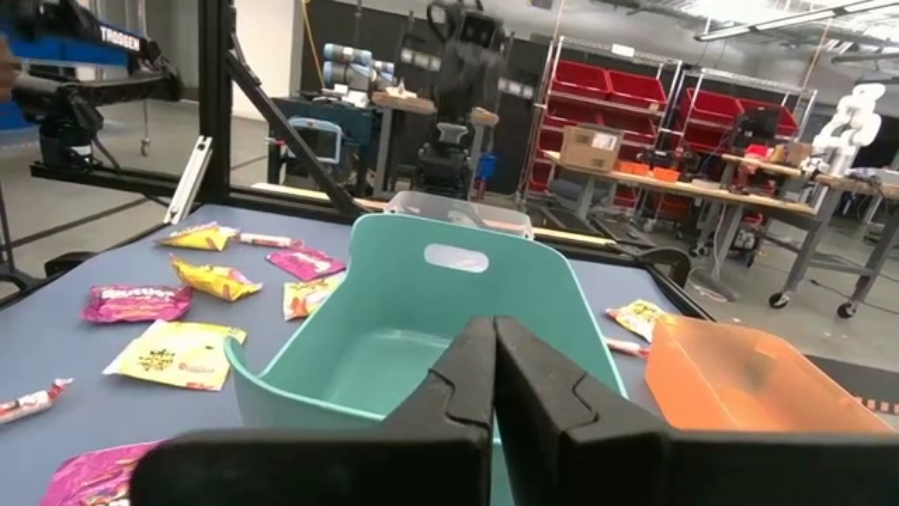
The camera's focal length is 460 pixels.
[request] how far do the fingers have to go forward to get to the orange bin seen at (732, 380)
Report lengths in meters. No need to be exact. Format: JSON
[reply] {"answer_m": 0.28}
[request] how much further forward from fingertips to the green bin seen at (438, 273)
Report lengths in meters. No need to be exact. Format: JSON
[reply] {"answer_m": 0.30}
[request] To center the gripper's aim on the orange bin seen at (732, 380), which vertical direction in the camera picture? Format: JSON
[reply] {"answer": "down"}
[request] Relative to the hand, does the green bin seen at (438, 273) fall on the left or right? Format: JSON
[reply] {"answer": "left"}
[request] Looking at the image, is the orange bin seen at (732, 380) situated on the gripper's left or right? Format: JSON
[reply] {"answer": "right"}
